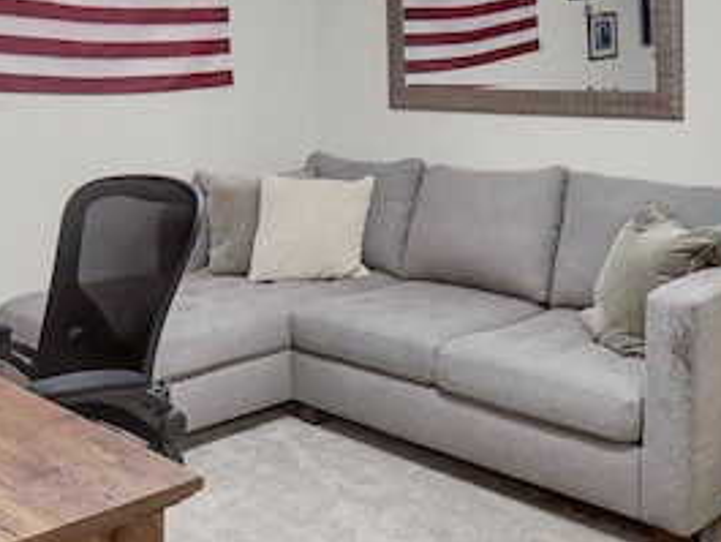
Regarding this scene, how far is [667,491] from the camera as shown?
2.72 m

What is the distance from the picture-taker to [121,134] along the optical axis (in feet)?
13.8

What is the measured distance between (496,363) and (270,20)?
2.31 meters

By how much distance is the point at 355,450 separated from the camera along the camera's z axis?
360cm

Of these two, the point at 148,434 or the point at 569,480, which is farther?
the point at 569,480

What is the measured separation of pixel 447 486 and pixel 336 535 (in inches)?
18.9

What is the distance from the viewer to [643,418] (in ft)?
9.05

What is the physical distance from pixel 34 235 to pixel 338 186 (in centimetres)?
121

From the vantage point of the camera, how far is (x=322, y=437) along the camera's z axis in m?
3.73

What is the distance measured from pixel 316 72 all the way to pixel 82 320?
275cm

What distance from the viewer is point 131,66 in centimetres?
419

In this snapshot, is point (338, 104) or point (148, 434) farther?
point (338, 104)

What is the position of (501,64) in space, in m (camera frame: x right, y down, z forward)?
(0.59, -0.86, 4.23)

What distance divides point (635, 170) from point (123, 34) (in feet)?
6.87

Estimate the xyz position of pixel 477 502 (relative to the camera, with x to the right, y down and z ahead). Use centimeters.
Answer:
(35, 69, 316)

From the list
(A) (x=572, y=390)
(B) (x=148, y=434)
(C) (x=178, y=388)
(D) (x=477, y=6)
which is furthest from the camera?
(D) (x=477, y=6)

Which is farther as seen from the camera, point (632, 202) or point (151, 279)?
point (632, 202)

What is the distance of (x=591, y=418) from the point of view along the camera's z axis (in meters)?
2.84

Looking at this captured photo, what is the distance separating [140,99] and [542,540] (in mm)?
2439

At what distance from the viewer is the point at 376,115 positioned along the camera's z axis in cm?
470

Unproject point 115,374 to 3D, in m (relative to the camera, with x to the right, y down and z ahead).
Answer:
(-0.50, 0.21, 2.12)

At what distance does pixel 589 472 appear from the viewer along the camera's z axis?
290 centimetres

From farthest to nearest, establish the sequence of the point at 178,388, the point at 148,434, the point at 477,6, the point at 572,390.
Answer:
the point at 477,6
the point at 178,388
the point at 572,390
the point at 148,434
